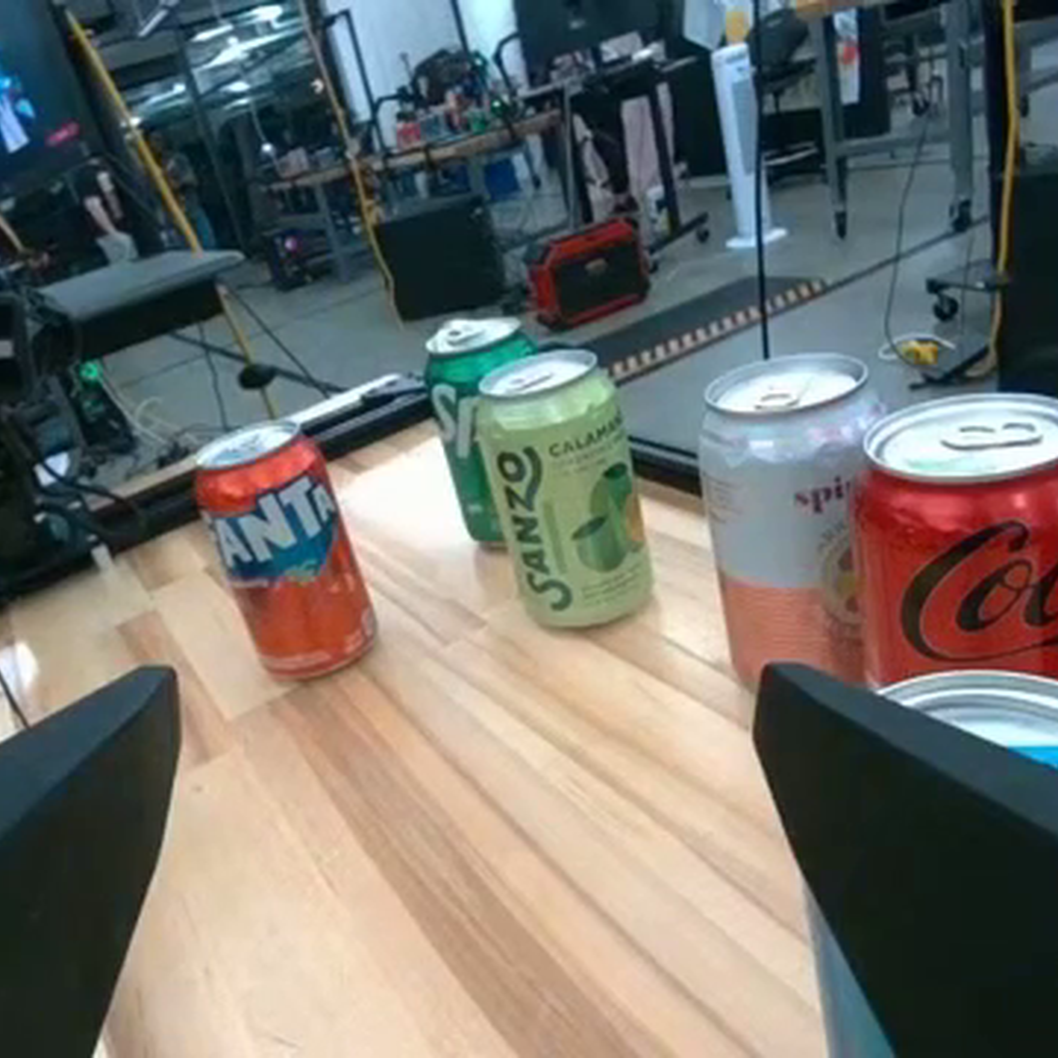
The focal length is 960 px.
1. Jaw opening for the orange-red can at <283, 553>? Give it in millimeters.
Around 61 mm across.
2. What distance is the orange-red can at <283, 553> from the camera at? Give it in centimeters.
Depth: 45.4 cm.
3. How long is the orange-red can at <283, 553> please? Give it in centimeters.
My estimate is 12.6 cm.
